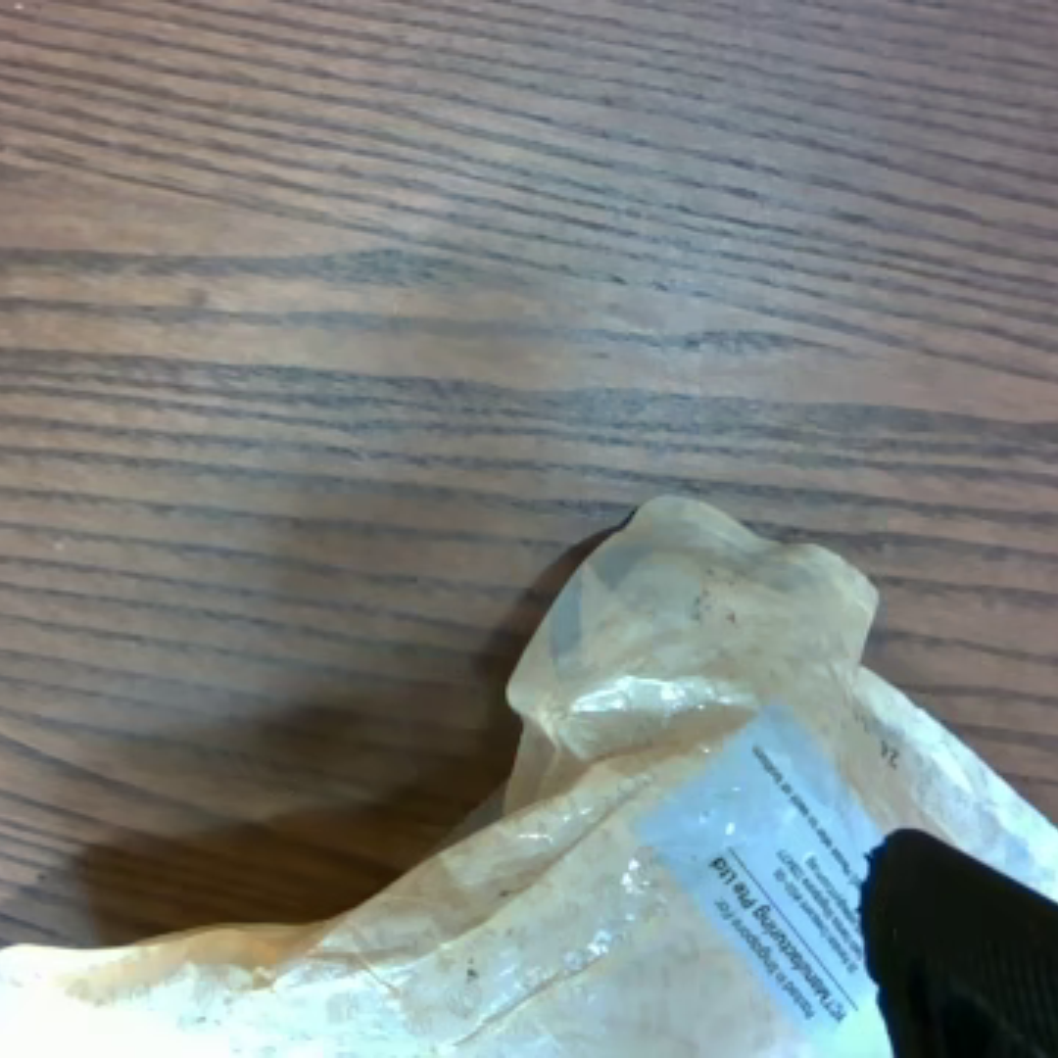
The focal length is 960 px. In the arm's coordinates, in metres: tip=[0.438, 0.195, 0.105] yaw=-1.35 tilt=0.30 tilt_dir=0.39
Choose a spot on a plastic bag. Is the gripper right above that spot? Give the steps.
Plastic bag: at (630, 924)
Where the gripper would land: (437, 622)
Error right in the picture ≈ 0.033 m
Error up in the picture ≈ -0.035 m
Picture right, in the arm's axes = (cos(yaw), sin(yaw)) = (cos(-1.35), sin(-1.35)) = (0.219, -0.976)
Picture up, in the arm's axes = (-sin(yaw), cos(yaw)) = (0.976, 0.219)
Move = error right · picture right + error up · picture up = 0.033 · (0.219, -0.976) + (-0.035) · (0.976, 0.219) = (-0.027, -0.040) m
Goal = tip + move = (0.438, 0.195) + (-0.027, -0.040) = (0.411, 0.155) m
Length of the move = √((-0.027)² + (-0.040)²) = 0.048 m
Lined up (within 0.02 m)? 0.048 ≥ 0.02, so no
